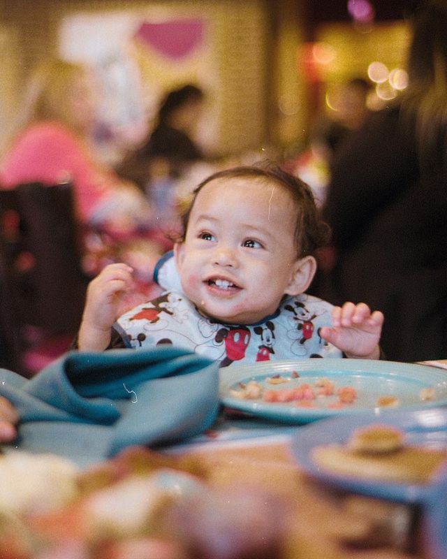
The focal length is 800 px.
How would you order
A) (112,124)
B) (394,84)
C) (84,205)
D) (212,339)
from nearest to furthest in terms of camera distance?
(212,339)
(394,84)
(84,205)
(112,124)

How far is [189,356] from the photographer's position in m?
0.53

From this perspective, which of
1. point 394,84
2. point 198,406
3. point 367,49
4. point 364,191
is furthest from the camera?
point 367,49

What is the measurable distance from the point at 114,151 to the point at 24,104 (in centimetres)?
251

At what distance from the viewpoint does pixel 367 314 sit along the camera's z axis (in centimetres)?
67

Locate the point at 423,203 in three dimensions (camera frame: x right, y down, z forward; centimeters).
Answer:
(24, -9, 96)

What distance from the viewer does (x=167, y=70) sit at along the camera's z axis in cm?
570

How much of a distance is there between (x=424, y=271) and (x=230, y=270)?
32cm

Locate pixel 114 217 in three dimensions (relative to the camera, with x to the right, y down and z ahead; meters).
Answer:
(-0.33, -0.18, 2.38)

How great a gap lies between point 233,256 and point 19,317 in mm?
831

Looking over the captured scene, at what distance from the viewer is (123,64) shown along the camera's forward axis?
484 centimetres

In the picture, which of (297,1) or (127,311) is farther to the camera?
(297,1)

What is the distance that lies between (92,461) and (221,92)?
6202 millimetres

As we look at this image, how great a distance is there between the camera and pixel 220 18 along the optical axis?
632cm

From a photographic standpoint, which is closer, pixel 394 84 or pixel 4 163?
pixel 394 84

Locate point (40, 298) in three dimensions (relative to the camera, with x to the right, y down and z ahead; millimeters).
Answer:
(-363, 38, 1577)

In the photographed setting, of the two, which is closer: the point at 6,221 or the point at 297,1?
the point at 6,221

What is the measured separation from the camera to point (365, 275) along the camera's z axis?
0.90m

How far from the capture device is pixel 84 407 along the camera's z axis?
48cm

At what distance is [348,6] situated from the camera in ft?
3.42

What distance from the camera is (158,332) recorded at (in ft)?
2.17

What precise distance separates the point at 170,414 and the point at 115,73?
142 inches

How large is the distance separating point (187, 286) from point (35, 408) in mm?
205
